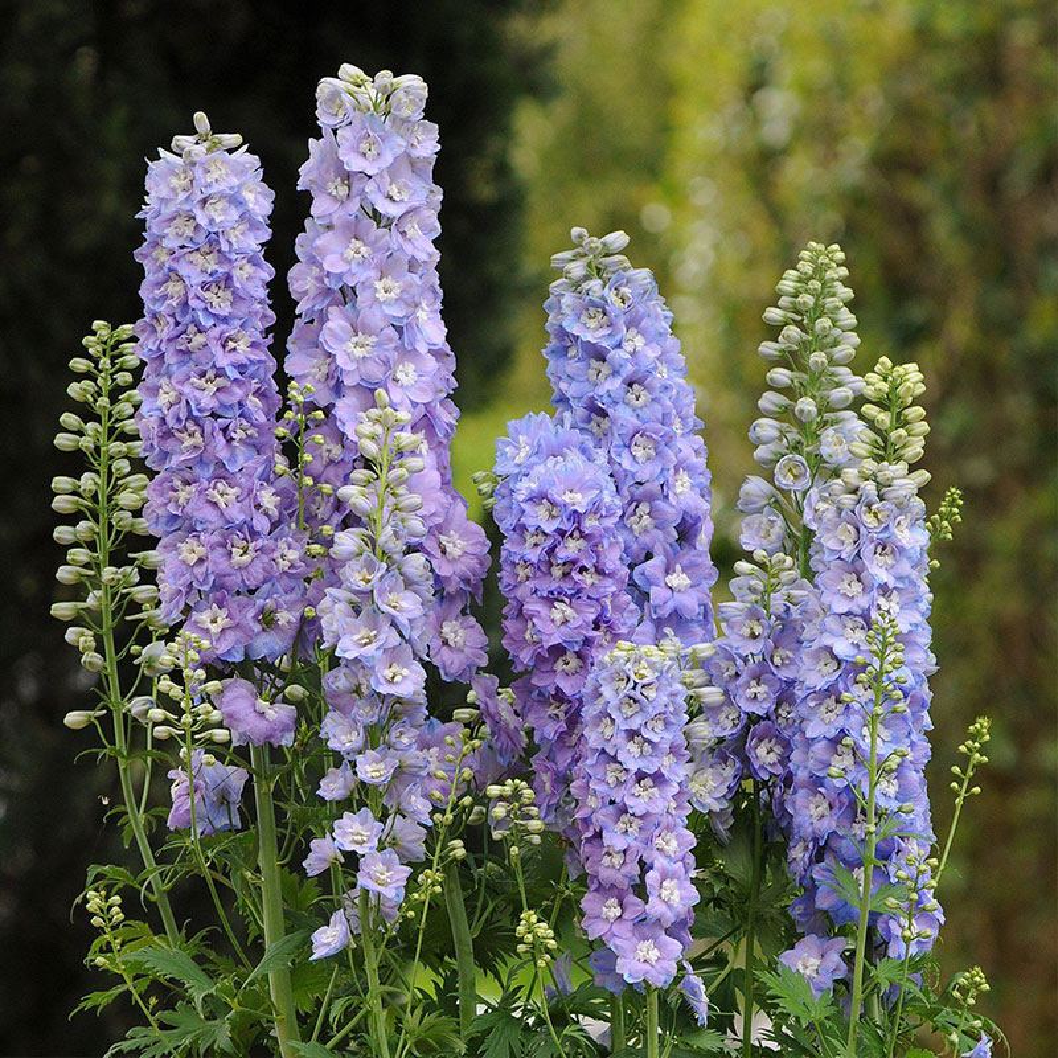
Q1. Would a 0.09 meters slot accommodate the tall flowering stem located at (105,558) widthwise?
A: Yes
B: No
A1. A

Q2. Tell me if the lavender flower spike located at (212,400) is wider than 0.04 meters.
A: No
B: Yes
A2. B

Q3. Before I do anything, I need to know how wide the flower raceme located at (381,319) is.
A: 0.05 meters
B: 0.08 meters
C: 0.12 meters
A3. C

Q4. From end to end, how long is the lavender flower spike located at (212,400)?
A: 0.43 meters
B: 0.72 meters
A4. A

Q5. From the image, estimate how long the flower raceme located at (381,319) really is.
A: 0.84 meters
B: 0.48 meters
A5. B

